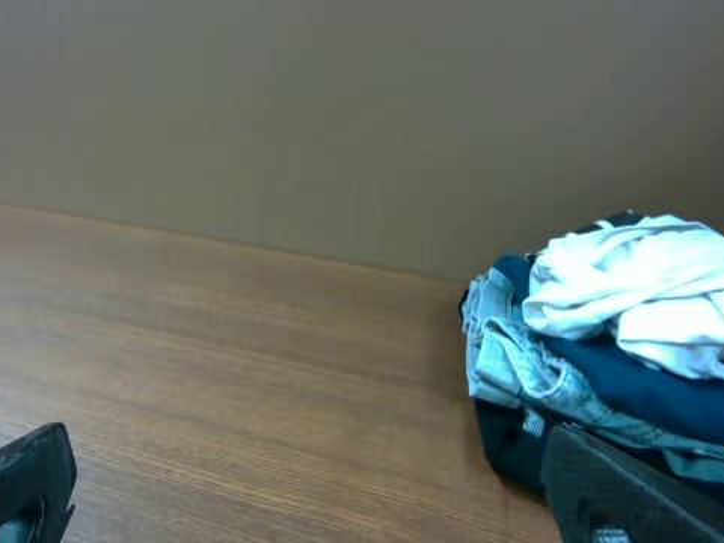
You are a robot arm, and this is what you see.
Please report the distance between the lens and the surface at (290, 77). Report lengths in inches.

21.5

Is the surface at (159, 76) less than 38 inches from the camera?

yes

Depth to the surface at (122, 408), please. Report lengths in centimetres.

35.3

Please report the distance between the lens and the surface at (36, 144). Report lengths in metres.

0.636

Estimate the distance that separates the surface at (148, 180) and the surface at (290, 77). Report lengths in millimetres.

243

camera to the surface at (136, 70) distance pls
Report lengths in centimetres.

57.0

